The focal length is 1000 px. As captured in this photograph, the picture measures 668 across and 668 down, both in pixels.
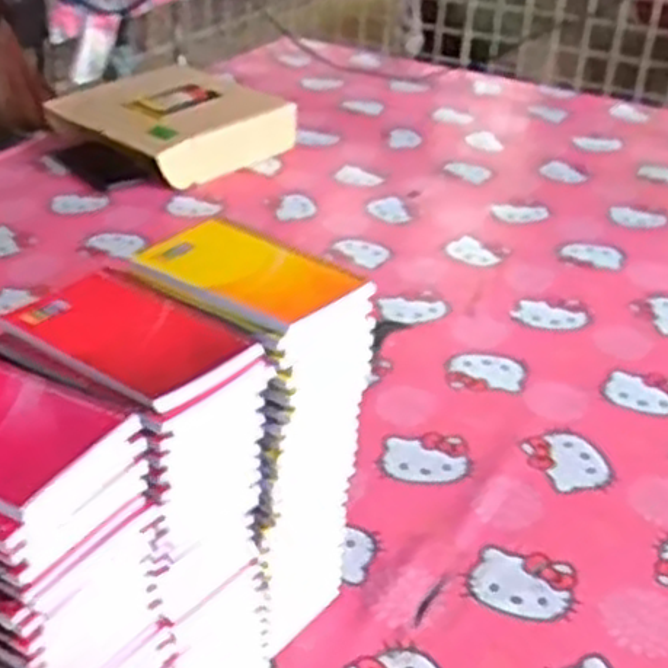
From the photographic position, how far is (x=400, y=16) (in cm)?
210.8

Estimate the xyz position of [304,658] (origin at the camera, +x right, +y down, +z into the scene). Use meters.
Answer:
(-0.021, 0.241, 0.728)

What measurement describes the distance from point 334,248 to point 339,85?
0.69m

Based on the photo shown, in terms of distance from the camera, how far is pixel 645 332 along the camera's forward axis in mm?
1173

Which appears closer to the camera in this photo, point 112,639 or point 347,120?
point 112,639

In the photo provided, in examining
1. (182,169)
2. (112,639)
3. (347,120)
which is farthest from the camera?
(347,120)

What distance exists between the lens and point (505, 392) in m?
1.06

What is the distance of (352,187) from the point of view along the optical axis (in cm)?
152.3

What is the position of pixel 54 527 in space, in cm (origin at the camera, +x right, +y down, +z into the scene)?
(-12.9, 8.9, 44.9)

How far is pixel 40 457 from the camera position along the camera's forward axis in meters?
0.46

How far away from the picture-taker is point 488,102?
1906 millimetres

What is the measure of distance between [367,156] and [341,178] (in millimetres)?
73

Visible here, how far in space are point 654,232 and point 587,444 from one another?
540 millimetres

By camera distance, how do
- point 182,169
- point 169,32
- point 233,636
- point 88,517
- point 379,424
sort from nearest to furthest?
1. point 88,517
2. point 233,636
3. point 379,424
4. point 182,169
5. point 169,32

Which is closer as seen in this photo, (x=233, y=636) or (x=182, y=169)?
(x=233, y=636)

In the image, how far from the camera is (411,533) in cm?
85.3

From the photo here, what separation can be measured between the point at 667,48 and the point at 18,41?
5.321ft

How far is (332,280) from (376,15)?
5.397 ft

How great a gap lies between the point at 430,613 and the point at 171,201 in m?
0.86

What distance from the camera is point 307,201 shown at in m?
1.44

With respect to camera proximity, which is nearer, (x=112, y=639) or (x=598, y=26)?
(x=112, y=639)

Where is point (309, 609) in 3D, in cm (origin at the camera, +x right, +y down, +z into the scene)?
(-1.9, 20.9, 74.7)

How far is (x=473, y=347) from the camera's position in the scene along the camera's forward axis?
1143mm
